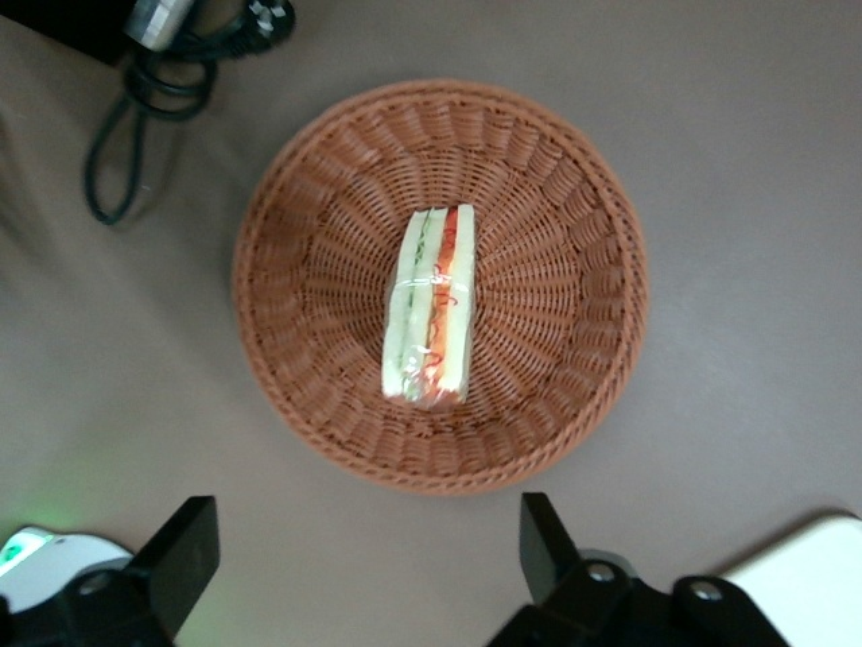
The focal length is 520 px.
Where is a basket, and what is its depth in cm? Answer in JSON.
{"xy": [566, 202], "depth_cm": 37.7}
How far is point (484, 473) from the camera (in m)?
0.384
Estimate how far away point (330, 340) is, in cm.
42.1
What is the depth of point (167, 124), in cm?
41.9
